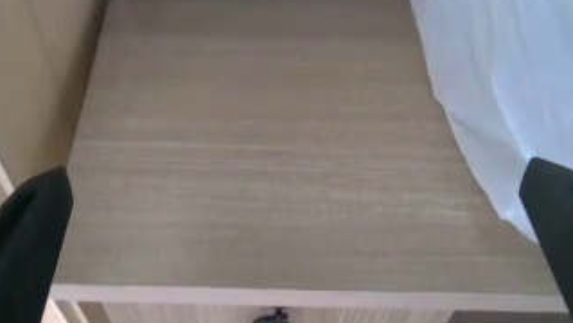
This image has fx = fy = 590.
1. How far is the spot at pixel [369, 255] from where the picture was taken? Report lengths in cm. Digits only.
43.7
2. Of the spot at pixel [514, 280] and the spot at pixel [390, 121], which has the smaller depth?
spot at pixel [514, 280]
3. How far is the spot at pixel [514, 280] away from the spot at pixel [390, 121]? Report lengths in cm. Digits only.
16.7
4. dist the spot at pixel [96, 87] to the spot at pixel [318, 42]? Report lengths in cm. Digits only.
21.3
5. Find the depth of the spot at pixel [379, 96]. Report lengths in cm. Digits only.
54.1
